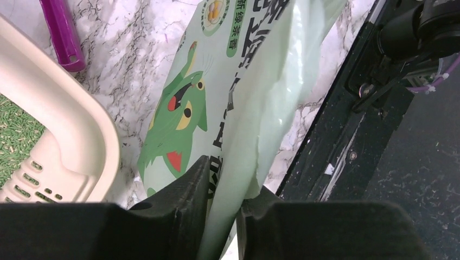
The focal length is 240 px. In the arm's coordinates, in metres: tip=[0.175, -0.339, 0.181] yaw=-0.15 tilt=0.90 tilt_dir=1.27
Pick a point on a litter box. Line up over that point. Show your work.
Litter box: pixel (66, 173)
Where the gripper would land: (201, 149)
Offset right in the image ≈ -0.121 m
Offset up in the image ≈ -0.015 m
Image right, in the arm's axes = (cos(yaw), sin(yaw)) = (cos(-0.15), sin(-0.15)) = (0.989, -0.149)
Image up, in the arm's axes = (-sin(yaw), cos(yaw)) = (0.149, 0.989)
Move = offset right · image right + offset up · image up = -0.121 · (0.989, -0.149) + (-0.015) · (0.149, 0.989) = (-0.122, 0.003) m
New position = tip + move = (0.175, -0.339) + (-0.122, 0.003) = (0.053, -0.336) m
Length of the move = √((-0.122)² + 0.003²) = 0.122 m
Lined up already (within 0.02 m)? 0.122 ≥ 0.02, so no
